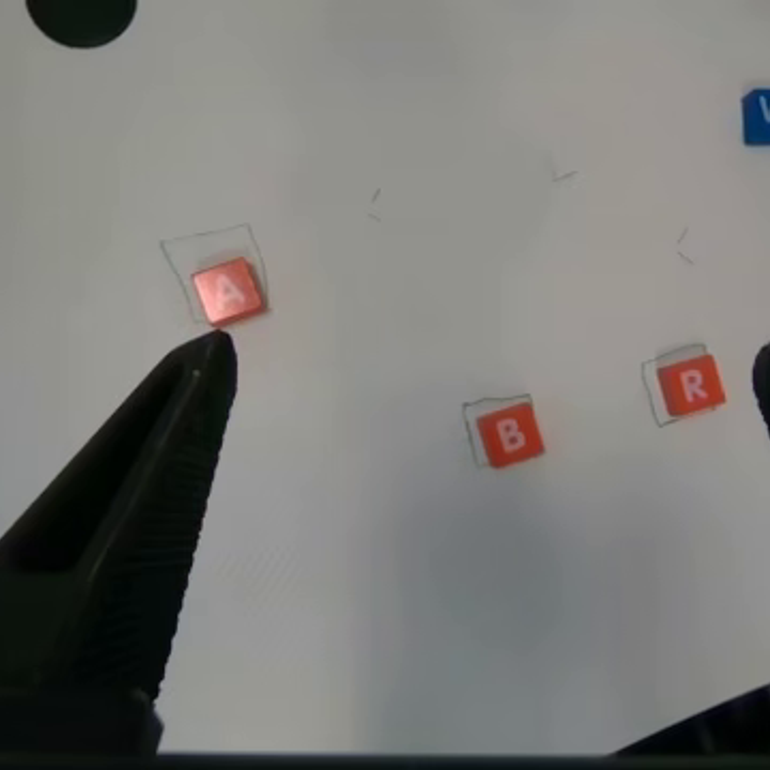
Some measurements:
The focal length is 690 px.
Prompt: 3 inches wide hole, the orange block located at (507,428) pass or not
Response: yes

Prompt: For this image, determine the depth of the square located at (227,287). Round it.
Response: 14 inches

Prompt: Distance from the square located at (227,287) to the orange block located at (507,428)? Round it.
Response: 7 inches

